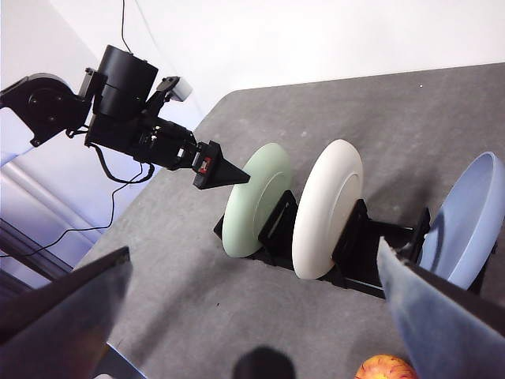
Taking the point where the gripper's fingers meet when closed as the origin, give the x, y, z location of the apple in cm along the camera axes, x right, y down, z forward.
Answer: (13.2, 16.3, 24.6)
